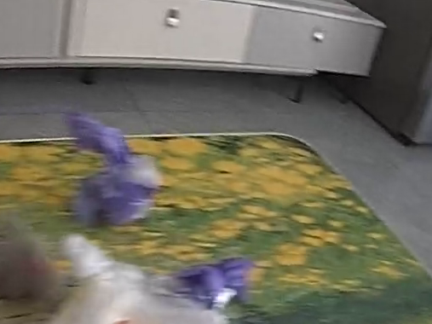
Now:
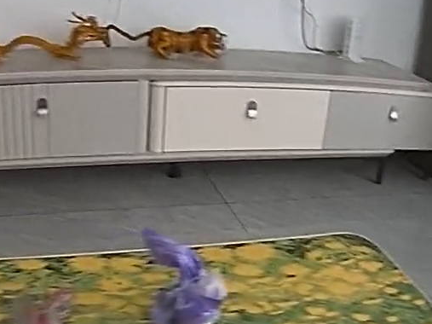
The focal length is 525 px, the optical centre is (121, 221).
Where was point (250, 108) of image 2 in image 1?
[171, 17]
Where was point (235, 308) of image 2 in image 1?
[166, 202]
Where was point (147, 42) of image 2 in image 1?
out of view
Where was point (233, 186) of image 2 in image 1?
[149, 95]
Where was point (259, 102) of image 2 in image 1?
[180, 11]
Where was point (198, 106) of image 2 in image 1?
[118, 11]
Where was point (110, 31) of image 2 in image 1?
out of view
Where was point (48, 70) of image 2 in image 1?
out of view
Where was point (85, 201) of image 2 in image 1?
out of view
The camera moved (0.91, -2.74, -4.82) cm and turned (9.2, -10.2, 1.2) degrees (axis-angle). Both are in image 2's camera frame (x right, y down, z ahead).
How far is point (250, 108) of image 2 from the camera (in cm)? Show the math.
Match in image 1: (171, 17)
Lens distortion: too large to triangulate
Estimated depth ≈ 155.6 cm
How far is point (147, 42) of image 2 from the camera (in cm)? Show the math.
Match in image 1: out of view, so can't triangulate
Estimated depth ≈ 160.4 cm
